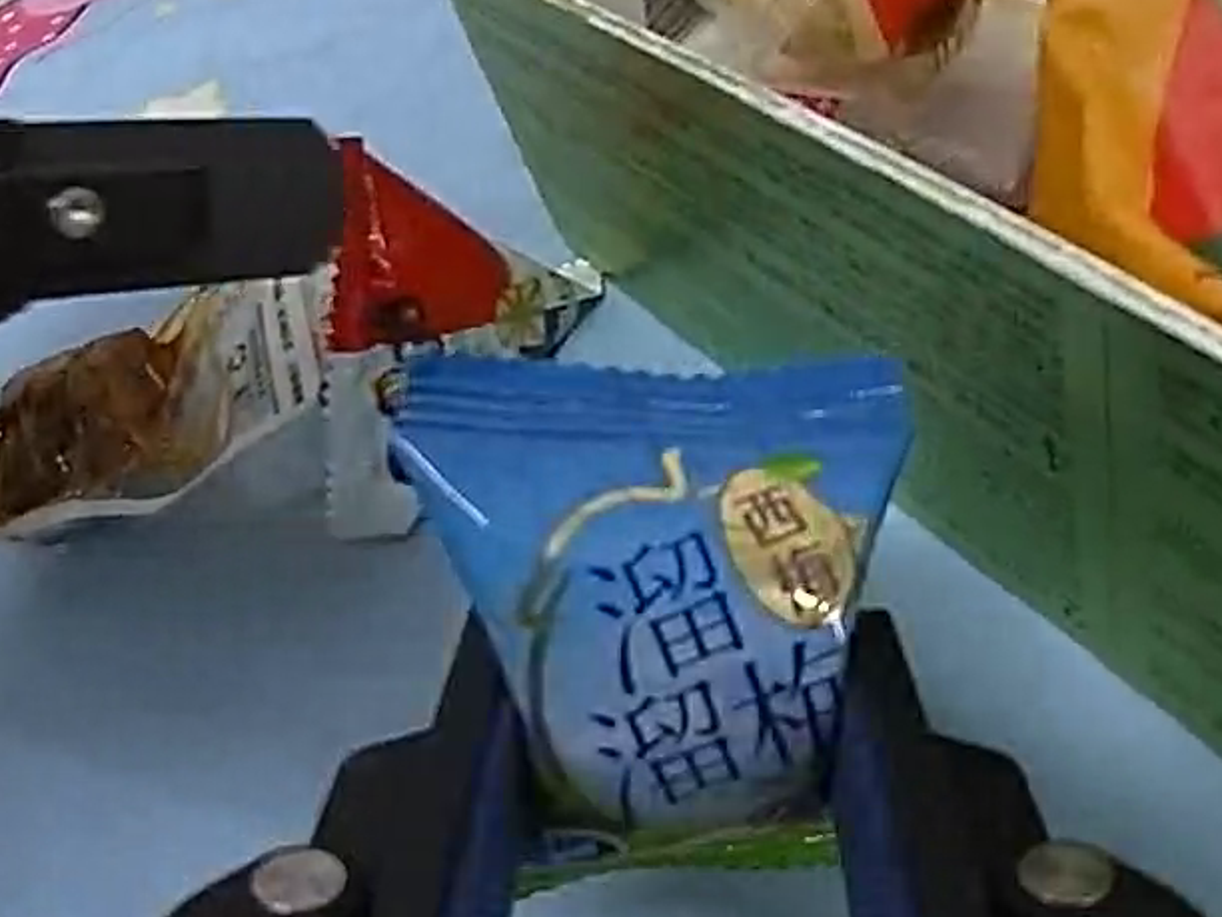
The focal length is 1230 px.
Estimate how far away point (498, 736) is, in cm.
9.8
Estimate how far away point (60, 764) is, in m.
0.181
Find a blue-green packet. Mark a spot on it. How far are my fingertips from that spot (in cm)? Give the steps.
Where the fingertips would meet: pixel (681, 673), depth ≈ 12.9 cm
Blue-green packet: pixel (653, 544), depth ≈ 10.8 cm
Forward = object depth - fingertip depth = 10.8 - 12.9 = -2.1 cm
Right of the fingertips ≈ -0.3 cm
Down from the fingertips ≈ -1.8 cm
Total distance = √(forward² + right² + down²) = √((-2.1)² + (-0.3)² + (-1.8)²) = 2.8 cm
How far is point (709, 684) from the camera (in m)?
0.105
